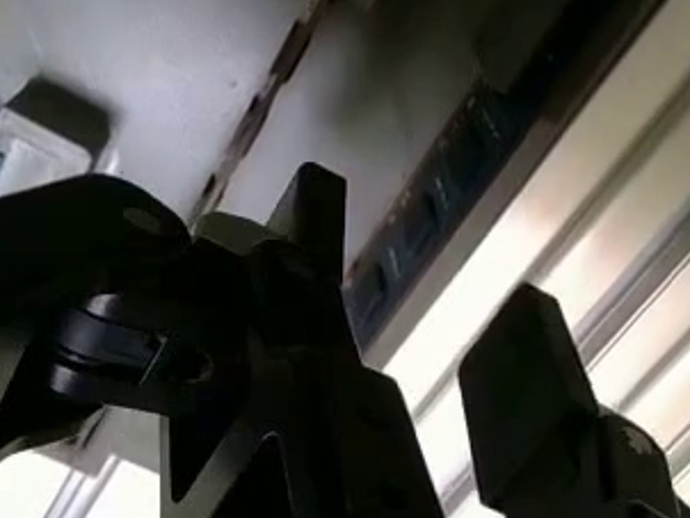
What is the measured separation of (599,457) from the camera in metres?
0.114

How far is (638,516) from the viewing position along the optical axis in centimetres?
9.6

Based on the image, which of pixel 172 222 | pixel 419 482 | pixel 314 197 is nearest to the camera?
pixel 419 482

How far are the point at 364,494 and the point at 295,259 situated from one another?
4.6cm

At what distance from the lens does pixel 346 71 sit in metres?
0.167

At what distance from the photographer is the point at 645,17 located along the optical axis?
16.6 centimetres

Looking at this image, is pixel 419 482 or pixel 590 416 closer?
pixel 419 482

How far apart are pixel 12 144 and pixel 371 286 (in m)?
0.071

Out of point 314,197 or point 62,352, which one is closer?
point 62,352

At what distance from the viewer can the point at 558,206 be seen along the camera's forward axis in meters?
0.184

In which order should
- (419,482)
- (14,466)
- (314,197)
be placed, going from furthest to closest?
(14,466), (314,197), (419,482)

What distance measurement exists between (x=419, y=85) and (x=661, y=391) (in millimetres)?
93

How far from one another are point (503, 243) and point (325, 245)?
7.0 cm

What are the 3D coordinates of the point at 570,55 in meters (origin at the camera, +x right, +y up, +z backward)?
(0.035, 0.032, -0.142)

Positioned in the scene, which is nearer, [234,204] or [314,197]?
[314,197]

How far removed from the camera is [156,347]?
0.106 meters

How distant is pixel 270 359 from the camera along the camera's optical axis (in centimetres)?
10.3

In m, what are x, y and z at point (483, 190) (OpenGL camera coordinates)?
(0.023, 0.011, -0.153)

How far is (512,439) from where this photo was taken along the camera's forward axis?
0.429ft

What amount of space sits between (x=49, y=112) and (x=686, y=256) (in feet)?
0.426

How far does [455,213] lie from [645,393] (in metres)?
0.080

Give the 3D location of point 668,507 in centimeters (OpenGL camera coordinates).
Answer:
(4.0, -3.1, -10.9)

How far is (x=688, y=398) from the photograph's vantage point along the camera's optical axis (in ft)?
0.671
